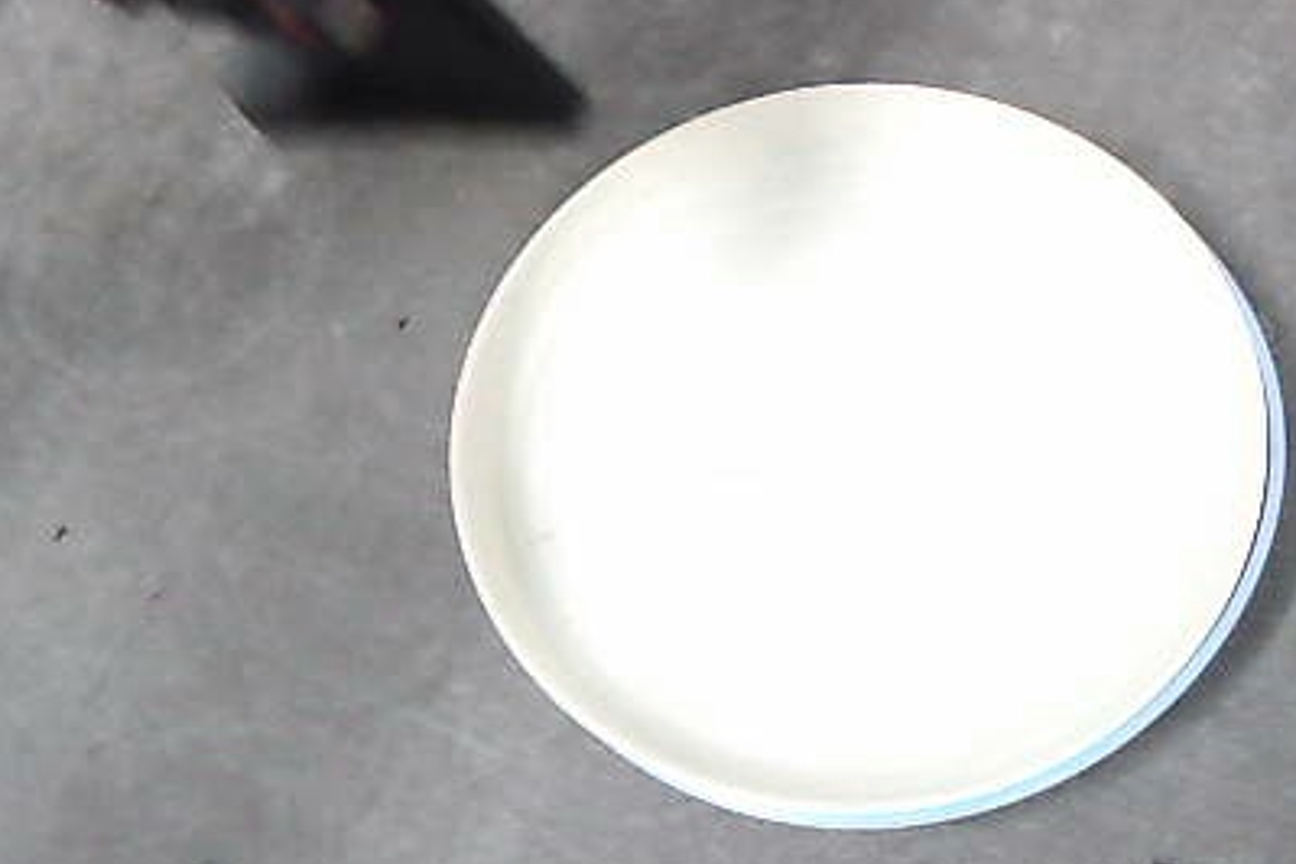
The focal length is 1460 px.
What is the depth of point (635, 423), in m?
0.408
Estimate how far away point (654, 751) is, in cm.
35.9
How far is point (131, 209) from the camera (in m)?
0.492
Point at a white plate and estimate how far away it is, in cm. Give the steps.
Position in the image: (872, 433)
Endpoints: (591, 730), (1143, 178)
Size in the image = sqrt((1143 - 591)^2 + (730 - 178)^2) = 781 px
True size: about 20.2 cm
Depth = focal length * true size / size in the image = 1460 * 20.2 / 781 = 37.8 cm
